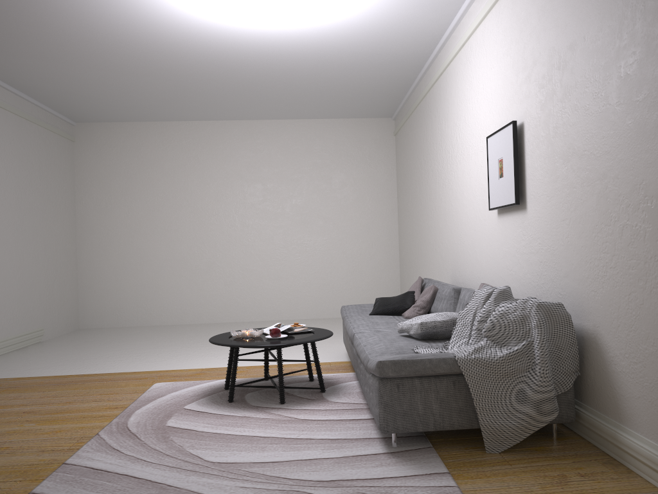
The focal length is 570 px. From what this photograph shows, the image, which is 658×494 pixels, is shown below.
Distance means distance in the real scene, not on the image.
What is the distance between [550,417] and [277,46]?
15.0 feet

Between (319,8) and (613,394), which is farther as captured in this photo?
(319,8)

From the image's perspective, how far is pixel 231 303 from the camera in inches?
357

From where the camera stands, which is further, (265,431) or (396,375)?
(265,431)

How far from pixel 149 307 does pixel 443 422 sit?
6.99 meters

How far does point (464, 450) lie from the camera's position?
2.99m

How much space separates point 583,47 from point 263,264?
6.77m

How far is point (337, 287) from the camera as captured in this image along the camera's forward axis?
30.2 feet

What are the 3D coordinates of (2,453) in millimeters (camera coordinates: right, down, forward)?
(-1960, 1157, 3199)

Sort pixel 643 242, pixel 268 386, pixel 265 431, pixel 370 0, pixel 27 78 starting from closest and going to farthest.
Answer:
1. pixel 643 242
2. pixel 265 431
3. pixel 268 386
4. pixel 370 0
5. pixel 27 78

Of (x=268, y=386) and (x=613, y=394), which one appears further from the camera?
(x=268, y=386)

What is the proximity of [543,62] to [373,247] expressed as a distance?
589 centimetres

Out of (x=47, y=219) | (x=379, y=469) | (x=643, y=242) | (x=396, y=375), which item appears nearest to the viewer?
(x=643, y=242)

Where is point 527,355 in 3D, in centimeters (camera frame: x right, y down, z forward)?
(93, 57, 300)

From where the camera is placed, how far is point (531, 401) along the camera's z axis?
9.53ft

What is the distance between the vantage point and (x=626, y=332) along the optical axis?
2702 millimetres

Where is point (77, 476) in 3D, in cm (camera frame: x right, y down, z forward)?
(-135, 112, 279)

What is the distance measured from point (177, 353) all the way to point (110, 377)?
1.25 meters

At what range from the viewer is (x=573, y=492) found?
8.04 feet

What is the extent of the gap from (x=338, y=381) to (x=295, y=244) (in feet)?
15.6

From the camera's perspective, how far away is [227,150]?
9.07 metres

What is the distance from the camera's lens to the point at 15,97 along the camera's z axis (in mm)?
7138

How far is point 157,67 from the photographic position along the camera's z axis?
643 centimetres
